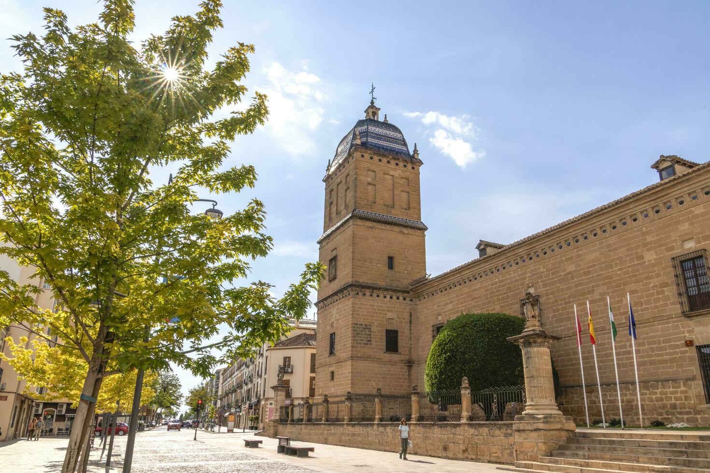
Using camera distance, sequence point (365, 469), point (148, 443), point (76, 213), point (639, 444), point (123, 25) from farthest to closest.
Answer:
1. point (148, 443)
2. point (365, 469)
3. point (639, 444)
4. point (123, 25)
5. point (76, 213)

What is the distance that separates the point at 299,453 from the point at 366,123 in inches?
853

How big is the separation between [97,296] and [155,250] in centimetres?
132

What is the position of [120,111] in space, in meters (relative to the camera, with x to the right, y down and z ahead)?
(-3.17, -1.69, 6.63)

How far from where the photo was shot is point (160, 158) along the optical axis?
8.19 metres

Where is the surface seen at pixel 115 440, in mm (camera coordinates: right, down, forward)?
(-14714, 12576, 30141)

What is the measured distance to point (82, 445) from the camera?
754cm

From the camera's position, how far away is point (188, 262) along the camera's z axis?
7.21m

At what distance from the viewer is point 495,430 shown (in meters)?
14.0

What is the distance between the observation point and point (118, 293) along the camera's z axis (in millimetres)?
7457

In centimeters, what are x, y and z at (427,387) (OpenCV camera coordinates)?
(276, 577, 1875)

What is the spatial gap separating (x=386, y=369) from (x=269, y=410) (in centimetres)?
2207

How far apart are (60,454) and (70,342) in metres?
13.9

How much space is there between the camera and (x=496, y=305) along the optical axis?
21.7 meters

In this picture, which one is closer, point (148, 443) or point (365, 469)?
point (365, 469)

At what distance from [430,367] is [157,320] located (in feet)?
44.2

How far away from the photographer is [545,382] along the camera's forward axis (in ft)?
42.8

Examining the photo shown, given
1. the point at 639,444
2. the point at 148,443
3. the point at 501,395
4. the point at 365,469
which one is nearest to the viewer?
the point at 639,444

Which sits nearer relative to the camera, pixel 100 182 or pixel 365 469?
pixel 100 182

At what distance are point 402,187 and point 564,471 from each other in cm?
2147

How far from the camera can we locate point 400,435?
16891 mm

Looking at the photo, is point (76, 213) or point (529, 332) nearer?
point (76, 213)

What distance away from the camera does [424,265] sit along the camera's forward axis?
29609 millimetres
